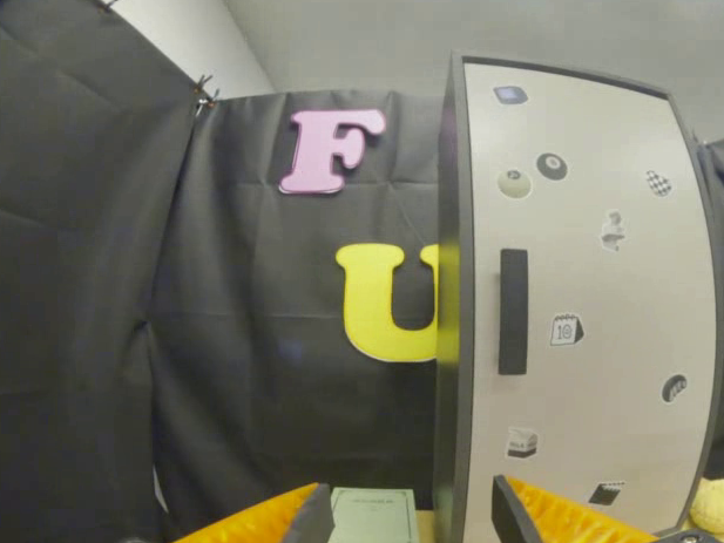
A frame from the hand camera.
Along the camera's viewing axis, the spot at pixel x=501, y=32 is 57 in out.
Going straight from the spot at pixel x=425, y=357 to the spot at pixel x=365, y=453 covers 12 in.
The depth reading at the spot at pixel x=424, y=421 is 32 in.
